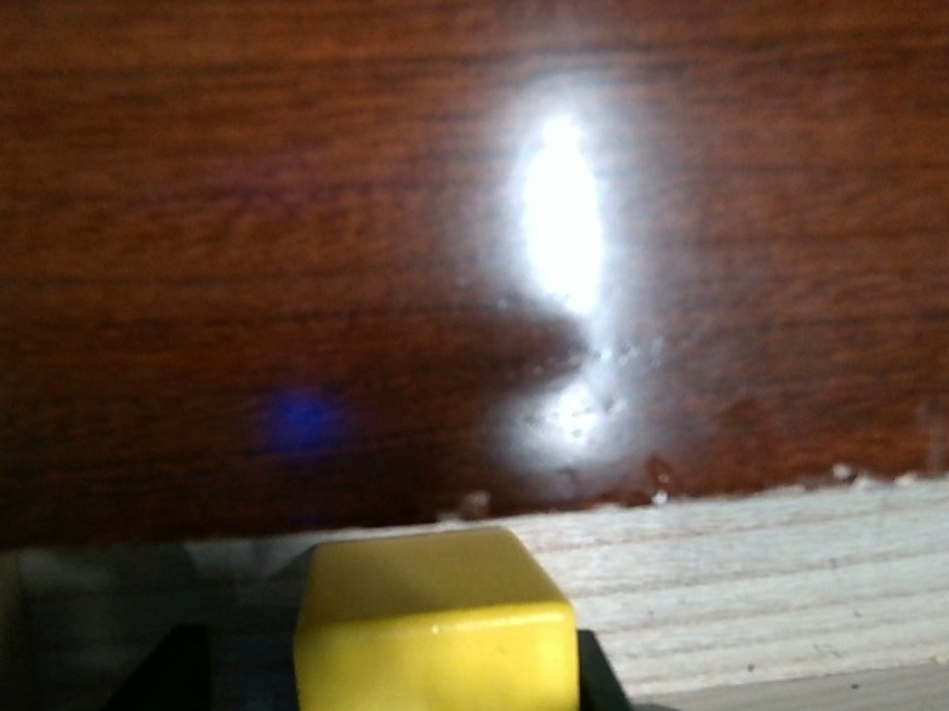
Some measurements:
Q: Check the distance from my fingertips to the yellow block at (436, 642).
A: About 4.8 centimetres straight-line.
